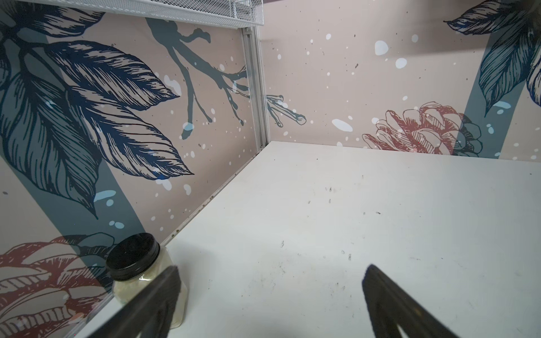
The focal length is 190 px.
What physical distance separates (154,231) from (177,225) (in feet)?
0.170

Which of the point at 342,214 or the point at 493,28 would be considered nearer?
the point at 342,214

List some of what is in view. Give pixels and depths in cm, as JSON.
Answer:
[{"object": "black-lidded jar", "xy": [138, 273], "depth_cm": 17.8}]

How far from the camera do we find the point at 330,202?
0.371 m

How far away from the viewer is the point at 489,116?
0.448 m

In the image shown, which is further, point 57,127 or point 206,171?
point 206,171

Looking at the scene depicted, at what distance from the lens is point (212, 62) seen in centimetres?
46.9

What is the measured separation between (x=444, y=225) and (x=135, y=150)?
0.521 meters

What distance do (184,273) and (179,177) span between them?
19.9cm

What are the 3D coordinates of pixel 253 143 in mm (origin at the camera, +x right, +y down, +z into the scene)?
(-56, -73, 683)

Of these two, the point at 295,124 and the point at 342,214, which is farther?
the point at 295,124

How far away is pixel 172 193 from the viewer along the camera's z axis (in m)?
0.404

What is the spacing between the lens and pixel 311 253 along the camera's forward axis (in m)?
0.282

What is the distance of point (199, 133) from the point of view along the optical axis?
1.492 ft

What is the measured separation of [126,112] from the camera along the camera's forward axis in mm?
313

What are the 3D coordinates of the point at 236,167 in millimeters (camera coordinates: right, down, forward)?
(-104, 8, 605)

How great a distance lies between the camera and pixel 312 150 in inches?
22.45

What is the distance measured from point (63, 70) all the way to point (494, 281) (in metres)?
0.582
